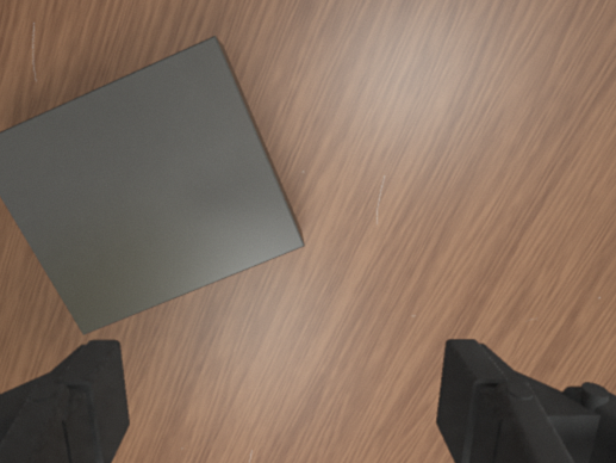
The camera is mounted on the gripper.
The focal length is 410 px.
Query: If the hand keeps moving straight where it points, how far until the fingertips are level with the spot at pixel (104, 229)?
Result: 11.1 centimetres
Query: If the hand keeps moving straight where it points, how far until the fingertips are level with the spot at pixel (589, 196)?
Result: 14.6 centimetres
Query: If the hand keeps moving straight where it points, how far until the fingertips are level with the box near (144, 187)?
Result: 11.2 centimetres
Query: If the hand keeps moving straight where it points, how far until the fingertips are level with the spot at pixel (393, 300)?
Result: 14.2 centimetres
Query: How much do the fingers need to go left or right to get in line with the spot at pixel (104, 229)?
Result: 9.2 centimetres to the left
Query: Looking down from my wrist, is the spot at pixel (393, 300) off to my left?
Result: no
